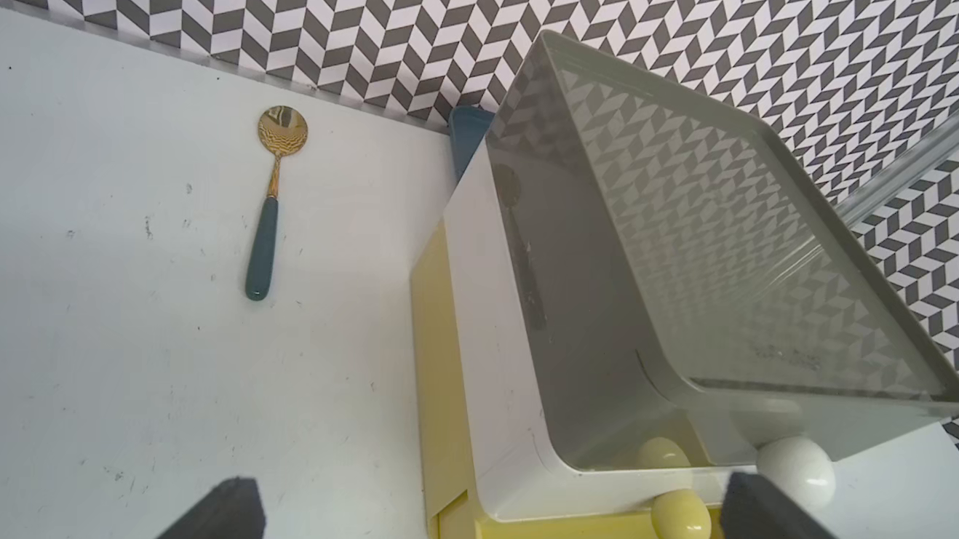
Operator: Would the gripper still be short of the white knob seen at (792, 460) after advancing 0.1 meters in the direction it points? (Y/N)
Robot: N.
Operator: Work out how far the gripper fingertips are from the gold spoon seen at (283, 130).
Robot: Estimated at 0.384 meters.
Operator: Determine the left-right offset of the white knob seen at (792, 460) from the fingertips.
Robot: Close to 0.135 meters to the right.
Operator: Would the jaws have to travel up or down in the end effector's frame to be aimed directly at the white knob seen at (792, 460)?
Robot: Move the gripper down.
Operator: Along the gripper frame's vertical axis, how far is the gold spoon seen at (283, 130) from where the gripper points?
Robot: Move 0.046 meters down.
